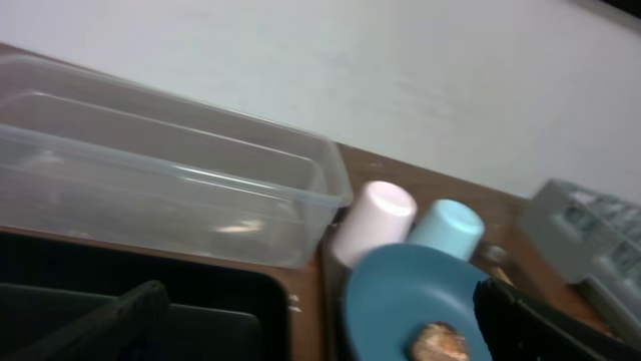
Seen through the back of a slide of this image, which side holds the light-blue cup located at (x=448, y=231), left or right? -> left
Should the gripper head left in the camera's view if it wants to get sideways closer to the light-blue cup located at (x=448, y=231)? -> no
